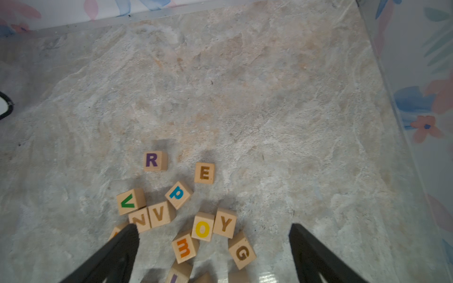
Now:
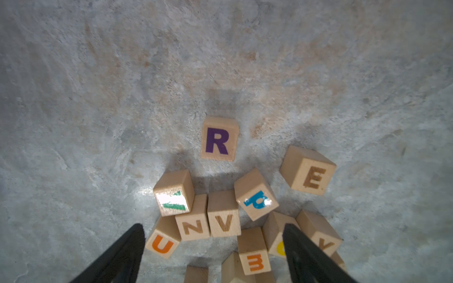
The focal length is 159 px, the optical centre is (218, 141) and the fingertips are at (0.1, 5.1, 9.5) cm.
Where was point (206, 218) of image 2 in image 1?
[147, 212]
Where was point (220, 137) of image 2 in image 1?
[152, 157]
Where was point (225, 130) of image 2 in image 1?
[155, 153]
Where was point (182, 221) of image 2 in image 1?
[132, 216]
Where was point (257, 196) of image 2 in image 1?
[176, 190]
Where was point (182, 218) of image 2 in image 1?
[132, 214]
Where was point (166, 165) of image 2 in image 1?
[129, 187]
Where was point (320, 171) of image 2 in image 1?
[207, 168]
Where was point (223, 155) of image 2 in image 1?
[155, 167]
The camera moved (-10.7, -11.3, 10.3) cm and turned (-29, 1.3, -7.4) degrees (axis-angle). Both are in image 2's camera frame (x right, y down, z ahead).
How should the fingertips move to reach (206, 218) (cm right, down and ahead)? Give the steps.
Match in image 1: (147, 212)
Lens distortion: small
Corrected for the turn = (147, 212) rotated by (29, -1.3, 7.4) degrees = (145, 119)
Parallax in y = 119 - 218 = -99 px
Pixels from centre = 119 - 141 = -22 px
Depth = (focal length * move down - pixels from centre * move ahead) / parallax = (159 * (-11.3) - (-22) * 10.3) / (-99) = (-1796.7 - (-226.6)) / (-99) = -1570.1 / (-99) = 15.9 cm
Right of the camera ~ -1.1 cm
Down from the camera ~ 7.2 cm
Offset = (right, down, depth) - fingertips = (-1.1, 7.2, 15.9) - (0.1, 5.1, 9.5) = (-1.2, 2.1, 6.4) cm
Is that point where the fingertips would close? no
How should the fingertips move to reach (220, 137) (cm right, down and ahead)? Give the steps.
Match in image 1: (152, 157)
Lens distortion: small
Corrected for the turn = (152, 157) rotated by (29, -1.3, 7.4) degrees = (145, 62)
Parallax in x = 145 - 220 = -75 px
Pixels from centre = 145 - 218 = -73 px
Depth = (focal length * move right - pixels from centre * move ahead) / parallax = (159 * (-10.7) - (-73) * 10.3) / (-75) = (-1701.3 - (-751.9)) / (-75) = -949.4 / (-75) = 12.7 cm
Right of the camera = (x - centre x) * depth / focal length = (220 - 218) * 12.7 / 159 = 0.2 cm
Down from the camera = (y - centre y) * depth / focal length = (137 - 141) * 12.7 / 159 = -0.3 cm
Offset = (right, down, depth) - fingertips = (0.2, -0.3, 12.7) - (0.1, 5.1, 9.5) = (0.1, -5.4, 3.2) cm
Is that point where the fingertips would close? no
